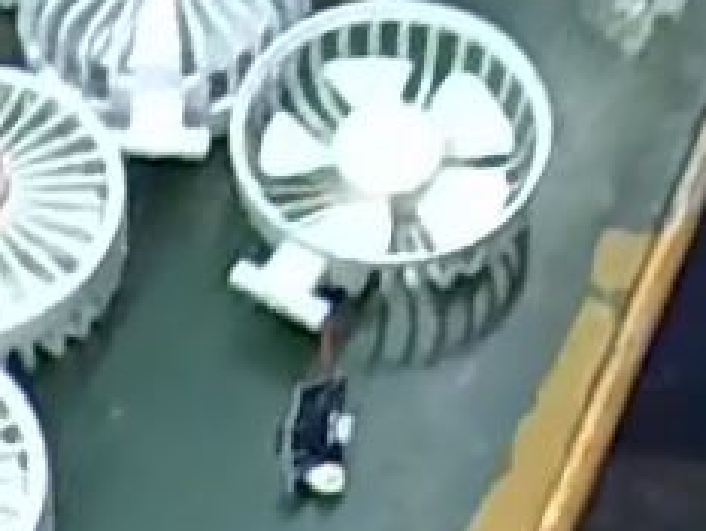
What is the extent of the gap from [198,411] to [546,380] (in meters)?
0.097

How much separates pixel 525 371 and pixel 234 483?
8.6 cm

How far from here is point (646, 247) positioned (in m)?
0.560

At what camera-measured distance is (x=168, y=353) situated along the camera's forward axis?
0.550 m

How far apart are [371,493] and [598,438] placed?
0.064 m

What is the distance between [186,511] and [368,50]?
0.487ft

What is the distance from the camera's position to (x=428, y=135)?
0.551 meters

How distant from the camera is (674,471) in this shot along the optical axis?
3.839ft

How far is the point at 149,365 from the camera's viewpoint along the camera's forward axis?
0.547 m

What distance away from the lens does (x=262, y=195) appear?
54.3 centimetres

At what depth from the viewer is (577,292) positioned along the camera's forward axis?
549mm

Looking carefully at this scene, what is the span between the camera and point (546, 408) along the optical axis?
536 mm

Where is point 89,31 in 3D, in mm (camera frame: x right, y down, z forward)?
(-76, -67, 561)

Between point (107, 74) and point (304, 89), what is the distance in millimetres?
58

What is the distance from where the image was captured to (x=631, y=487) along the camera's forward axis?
1.181 meters

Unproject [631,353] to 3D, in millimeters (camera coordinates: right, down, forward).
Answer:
(77, 25, 546)

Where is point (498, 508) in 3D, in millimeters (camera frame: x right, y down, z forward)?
(39, 65, 522)
